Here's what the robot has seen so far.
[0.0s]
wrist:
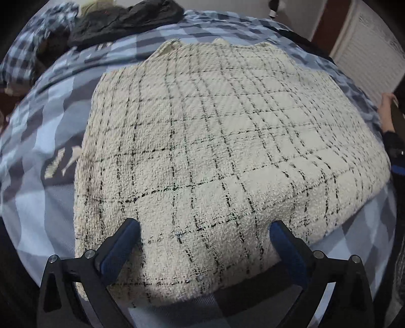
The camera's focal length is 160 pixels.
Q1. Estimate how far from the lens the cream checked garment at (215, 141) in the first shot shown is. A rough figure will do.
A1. About 6 in from the camera.

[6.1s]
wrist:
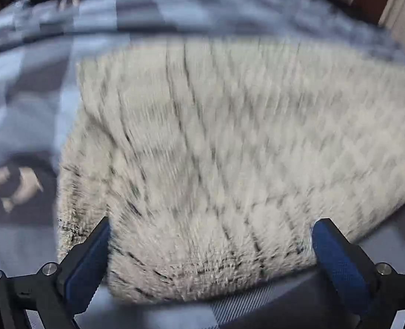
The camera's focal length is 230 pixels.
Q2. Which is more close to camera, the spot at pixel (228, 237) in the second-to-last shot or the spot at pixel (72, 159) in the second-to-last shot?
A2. The spot at pixel (228, 237) in the second-to-last shot is closer.

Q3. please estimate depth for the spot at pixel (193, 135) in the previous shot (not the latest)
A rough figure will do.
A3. It's about 6 in away.

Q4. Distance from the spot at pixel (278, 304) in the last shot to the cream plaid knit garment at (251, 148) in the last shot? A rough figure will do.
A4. 4 in

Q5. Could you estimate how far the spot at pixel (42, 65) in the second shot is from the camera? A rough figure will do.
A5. 9 in or so.

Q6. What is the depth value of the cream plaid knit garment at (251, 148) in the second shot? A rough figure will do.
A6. 5 in, roughly.

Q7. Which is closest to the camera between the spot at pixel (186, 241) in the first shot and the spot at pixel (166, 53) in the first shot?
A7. Closer: the spot at pixel (186, 241) in the first shot

